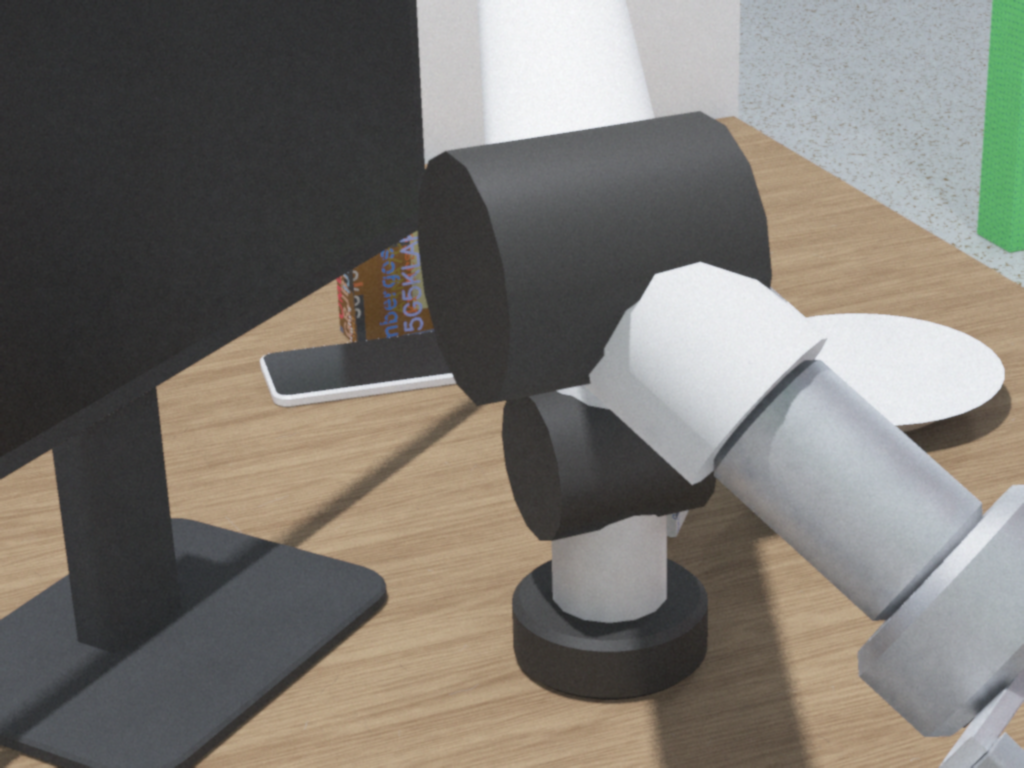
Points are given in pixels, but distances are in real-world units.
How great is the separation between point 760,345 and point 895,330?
2.765ft

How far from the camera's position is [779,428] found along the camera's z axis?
60.5 cm

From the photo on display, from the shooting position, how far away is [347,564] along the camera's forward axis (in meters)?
1.176

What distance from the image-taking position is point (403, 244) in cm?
145.2

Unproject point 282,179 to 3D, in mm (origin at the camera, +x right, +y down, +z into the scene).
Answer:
(-123, -110, 1132)

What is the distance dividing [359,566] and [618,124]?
0.576 metres

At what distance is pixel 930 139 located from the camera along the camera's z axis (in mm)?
3888

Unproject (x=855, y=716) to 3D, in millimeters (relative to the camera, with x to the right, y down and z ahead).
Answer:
(170, 164, 1043)

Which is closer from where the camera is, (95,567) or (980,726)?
(980,726)

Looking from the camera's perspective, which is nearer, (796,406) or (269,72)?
(796,406)

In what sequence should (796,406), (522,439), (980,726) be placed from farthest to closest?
(522,439) → (796,406) → (980,726)

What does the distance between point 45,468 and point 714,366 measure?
796mm

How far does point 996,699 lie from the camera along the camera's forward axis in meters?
0.574

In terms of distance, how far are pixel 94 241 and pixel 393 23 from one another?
0.883 ft

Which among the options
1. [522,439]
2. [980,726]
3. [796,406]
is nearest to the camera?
[980,726]

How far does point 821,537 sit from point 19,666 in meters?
0.602

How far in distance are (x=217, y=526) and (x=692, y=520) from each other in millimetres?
276

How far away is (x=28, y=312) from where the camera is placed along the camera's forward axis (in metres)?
0.976

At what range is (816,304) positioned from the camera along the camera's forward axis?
151.9cm

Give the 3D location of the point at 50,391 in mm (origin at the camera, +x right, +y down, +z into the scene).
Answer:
(-219, 4, 1000)

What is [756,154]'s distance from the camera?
5.987ft

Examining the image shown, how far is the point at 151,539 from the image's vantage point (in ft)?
3.633

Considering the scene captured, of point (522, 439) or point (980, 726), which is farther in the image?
point (522, 439)
